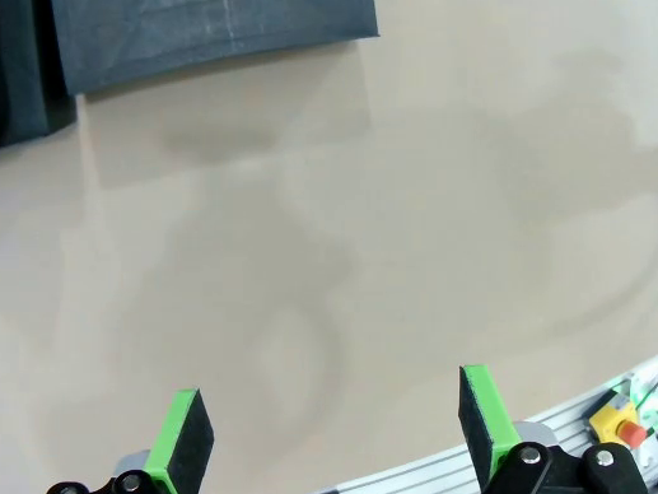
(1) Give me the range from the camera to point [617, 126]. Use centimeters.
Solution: 41.7 cm.
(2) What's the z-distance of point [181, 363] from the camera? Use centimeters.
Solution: 36.1 cm.
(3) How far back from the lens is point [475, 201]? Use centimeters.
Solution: 39.3 cm.
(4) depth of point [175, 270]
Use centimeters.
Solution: 34.9 cm.
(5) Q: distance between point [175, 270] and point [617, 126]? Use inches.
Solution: 18.1 in.
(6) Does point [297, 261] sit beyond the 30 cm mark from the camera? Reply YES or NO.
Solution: YES.
